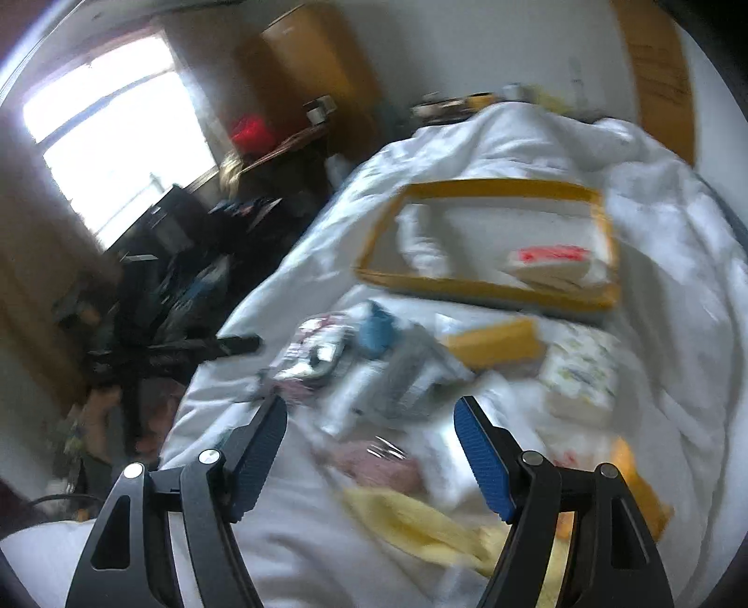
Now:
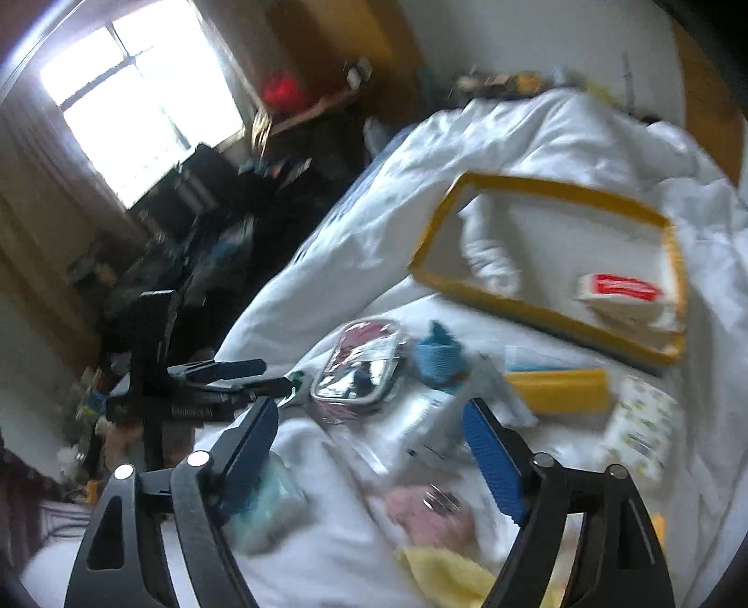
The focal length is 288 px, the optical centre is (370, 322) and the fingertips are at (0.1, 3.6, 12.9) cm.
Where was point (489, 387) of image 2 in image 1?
[424, 351]
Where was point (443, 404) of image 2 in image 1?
[381, 366]
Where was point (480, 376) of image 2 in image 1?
[415, 342]
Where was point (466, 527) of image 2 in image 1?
[411, 472]
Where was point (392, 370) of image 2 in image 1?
[340, 351]
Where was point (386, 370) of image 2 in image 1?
[334, 352]
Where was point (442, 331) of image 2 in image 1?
[377, 308]
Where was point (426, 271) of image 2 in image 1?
[370, 270]
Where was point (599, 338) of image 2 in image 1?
[530, 299]
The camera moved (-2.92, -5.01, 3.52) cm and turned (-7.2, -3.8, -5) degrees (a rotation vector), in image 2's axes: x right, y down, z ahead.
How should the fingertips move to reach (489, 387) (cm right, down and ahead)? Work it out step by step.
Match in image 1: (424, 351)
Lens distortion: too large to triangulate
Estimated depth ≈ 18.7 cm
Right of the camera ≈ 8.5 cm
Down from the camera ≈ 4.6 cm
Offset = (right, down, depth) - fingertips = (8.5, 4.6, 18.7) - (0.1, 3.6, 12.9) = (8.4, 1.0, 5.8) cm
Between the fingers? no
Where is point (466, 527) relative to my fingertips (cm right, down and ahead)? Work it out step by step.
Match in image 1: (411, 472)
Lens distortion: too large to triangulate
Estimated depth ≈ 14.0 cm
Right of the camera ≈ 6.1 cm
Down from the camera ≈ 13.0 cm
Offset = (right, down, depth) - fingertips = (6.1, 13.0, 14.0) - (0.1, 3.6, 12.9) = (6.0, 9.4, 1.1) cm
Between the fingers? no
